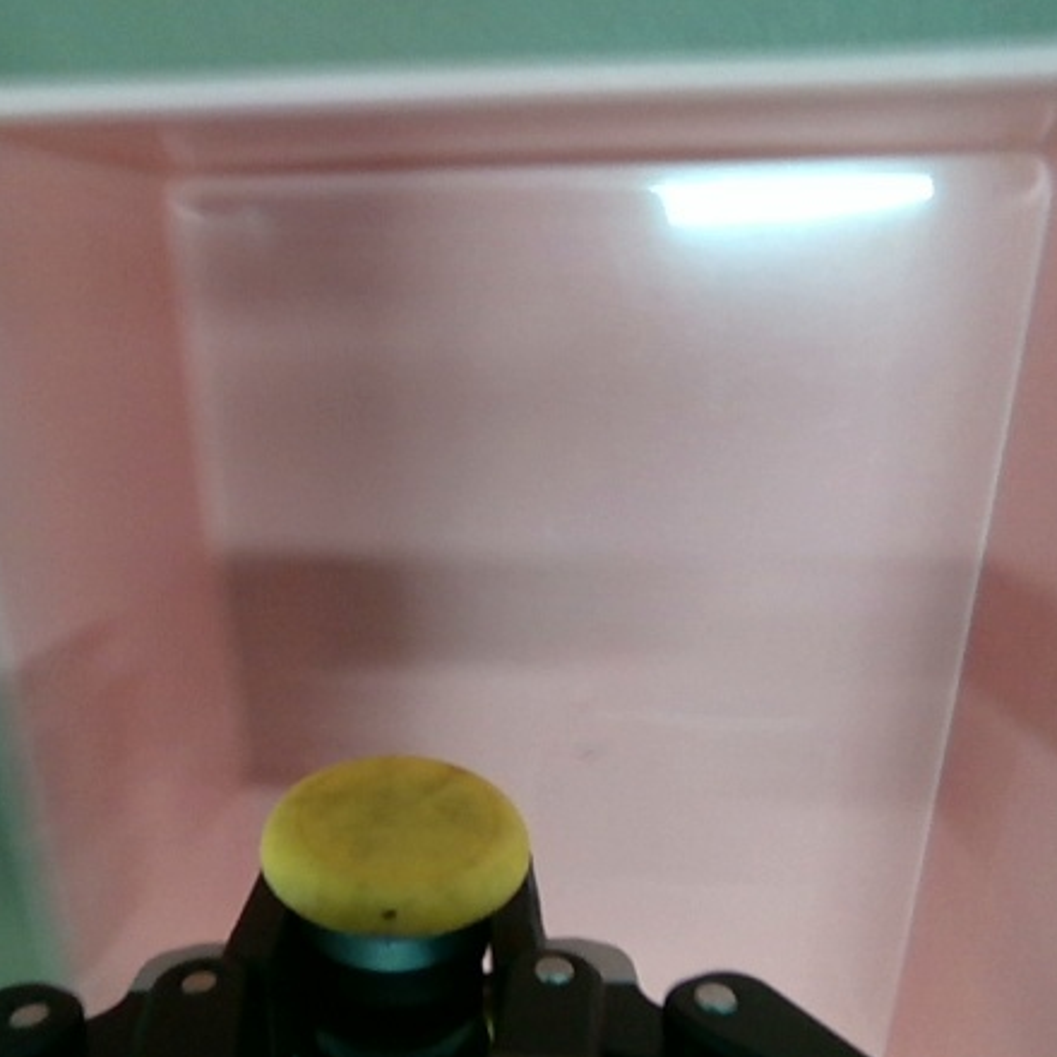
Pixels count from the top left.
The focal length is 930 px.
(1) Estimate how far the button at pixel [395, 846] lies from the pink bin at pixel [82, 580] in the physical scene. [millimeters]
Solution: 123
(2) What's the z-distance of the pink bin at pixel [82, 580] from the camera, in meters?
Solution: 0.219
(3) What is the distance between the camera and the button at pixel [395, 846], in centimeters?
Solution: 13.3
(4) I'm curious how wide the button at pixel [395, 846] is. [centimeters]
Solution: 4.0
